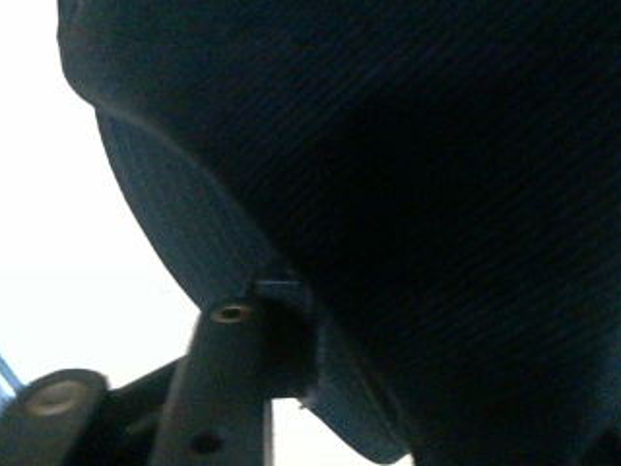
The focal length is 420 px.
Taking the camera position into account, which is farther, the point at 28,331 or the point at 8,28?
the point at 28,331

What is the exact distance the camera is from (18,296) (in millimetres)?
202

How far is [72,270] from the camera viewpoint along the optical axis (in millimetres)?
197

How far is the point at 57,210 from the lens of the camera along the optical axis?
192 mm

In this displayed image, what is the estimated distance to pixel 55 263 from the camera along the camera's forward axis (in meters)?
0.20

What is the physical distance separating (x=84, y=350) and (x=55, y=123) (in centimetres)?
10.4

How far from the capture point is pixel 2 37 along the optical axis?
179 mm

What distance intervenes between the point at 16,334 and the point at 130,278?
0.06 m

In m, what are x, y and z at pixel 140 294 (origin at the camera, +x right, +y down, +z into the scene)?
(-0.077, 0.028, 0.197)

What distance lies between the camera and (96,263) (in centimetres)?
19.6

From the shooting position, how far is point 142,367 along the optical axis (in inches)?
8.08

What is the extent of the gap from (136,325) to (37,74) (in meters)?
0.11

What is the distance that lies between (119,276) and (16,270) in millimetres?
47

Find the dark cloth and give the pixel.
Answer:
(472, 195)

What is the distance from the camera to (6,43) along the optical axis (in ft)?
0.59

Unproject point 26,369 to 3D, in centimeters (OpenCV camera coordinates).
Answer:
(-13.4, 6.5, 20.9)

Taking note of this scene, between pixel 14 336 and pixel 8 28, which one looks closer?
pixel 8 28
